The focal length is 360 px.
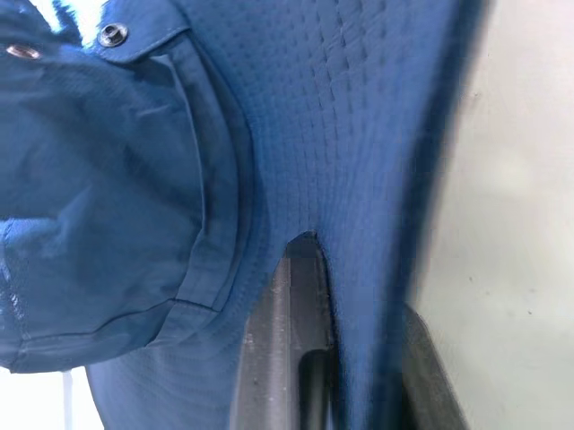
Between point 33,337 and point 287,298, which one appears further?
point 33,337

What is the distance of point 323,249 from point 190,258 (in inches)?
2.21

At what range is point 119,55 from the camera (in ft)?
0.386

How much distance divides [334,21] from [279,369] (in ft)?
0.234

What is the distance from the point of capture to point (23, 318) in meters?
0.104

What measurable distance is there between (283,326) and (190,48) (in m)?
0.099

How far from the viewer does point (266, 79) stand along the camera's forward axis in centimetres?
10.6

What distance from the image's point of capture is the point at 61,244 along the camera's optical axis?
102 millimetres

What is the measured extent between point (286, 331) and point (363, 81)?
0.052m

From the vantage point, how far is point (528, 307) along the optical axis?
0.083 metres

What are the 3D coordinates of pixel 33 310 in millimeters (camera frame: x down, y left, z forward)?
(28, 75, 104)

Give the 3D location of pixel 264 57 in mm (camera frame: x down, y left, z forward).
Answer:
(-47, 7, 104)

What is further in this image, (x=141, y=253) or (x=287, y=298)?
(x=141, y=253)

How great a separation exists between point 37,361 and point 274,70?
4.63 inches

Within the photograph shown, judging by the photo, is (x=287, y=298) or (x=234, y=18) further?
(x=234, y=18)

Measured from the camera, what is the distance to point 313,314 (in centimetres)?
6.4

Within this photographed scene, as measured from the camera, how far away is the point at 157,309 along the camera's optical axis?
0.397ft

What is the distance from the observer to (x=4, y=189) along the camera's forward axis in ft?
0.332

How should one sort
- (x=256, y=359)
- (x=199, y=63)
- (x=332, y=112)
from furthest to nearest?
(x=199, y=63), (x=332, y=112), (x=256, y=359)

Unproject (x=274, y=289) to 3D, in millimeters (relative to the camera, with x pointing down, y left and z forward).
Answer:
(14, 2, 69)

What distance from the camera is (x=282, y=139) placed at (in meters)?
0.105

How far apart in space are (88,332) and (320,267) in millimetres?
86

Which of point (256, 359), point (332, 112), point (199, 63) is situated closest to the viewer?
point (256, 359)
